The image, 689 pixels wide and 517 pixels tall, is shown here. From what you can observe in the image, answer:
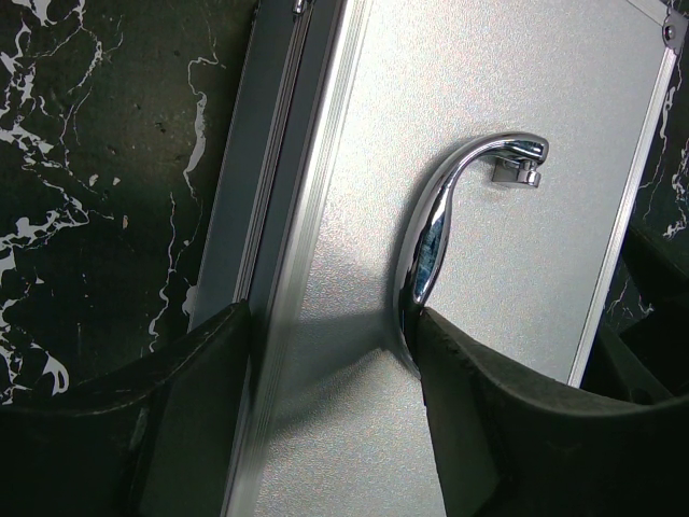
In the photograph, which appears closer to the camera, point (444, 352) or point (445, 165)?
point (444, 352)

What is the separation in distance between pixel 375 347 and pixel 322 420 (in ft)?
0.10

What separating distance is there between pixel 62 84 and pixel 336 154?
0.19 meters

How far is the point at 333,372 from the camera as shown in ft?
0.45

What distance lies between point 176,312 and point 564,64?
244 mm

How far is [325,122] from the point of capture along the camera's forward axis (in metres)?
0.12

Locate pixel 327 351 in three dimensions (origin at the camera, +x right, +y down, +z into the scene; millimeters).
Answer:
(-3, 29, 135)

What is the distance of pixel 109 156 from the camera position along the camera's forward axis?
239 mm

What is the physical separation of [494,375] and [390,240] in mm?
62

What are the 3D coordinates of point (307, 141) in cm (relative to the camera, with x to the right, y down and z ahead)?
(-0.8, -3.4, 12.0)

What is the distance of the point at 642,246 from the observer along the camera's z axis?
9.03 inches

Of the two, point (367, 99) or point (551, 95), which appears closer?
point (367, 99)

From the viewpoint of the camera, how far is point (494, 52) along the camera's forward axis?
140mm

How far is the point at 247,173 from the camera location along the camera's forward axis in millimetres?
163

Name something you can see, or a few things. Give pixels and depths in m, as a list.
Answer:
- curved chrome handle [436,226]: 0.135 m

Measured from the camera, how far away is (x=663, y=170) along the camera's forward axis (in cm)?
45.1

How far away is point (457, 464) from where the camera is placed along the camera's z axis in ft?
0.31

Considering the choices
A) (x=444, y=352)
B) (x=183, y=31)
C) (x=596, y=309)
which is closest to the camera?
(x=444, y=352)
